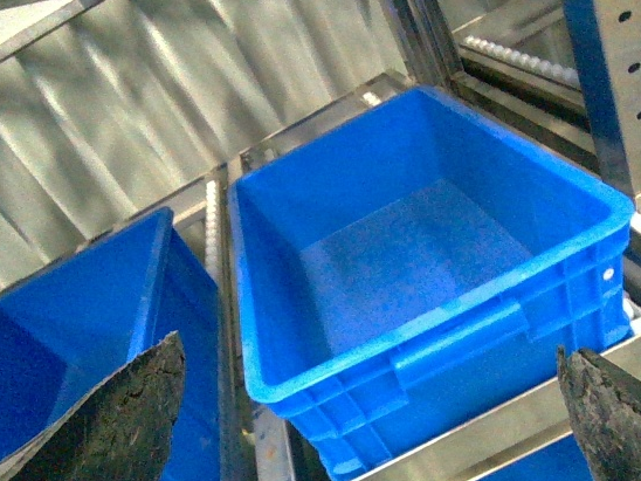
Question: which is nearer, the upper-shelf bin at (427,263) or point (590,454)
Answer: point (590,454)

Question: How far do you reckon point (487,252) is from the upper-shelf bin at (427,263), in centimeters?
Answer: around 8.1 centimeters

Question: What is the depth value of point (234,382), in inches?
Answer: around 24.9 inches

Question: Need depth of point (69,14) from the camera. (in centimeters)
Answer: around 103.8 centimeters

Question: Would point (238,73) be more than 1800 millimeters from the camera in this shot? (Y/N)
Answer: N

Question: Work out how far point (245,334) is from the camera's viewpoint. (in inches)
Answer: around 16.7 inches

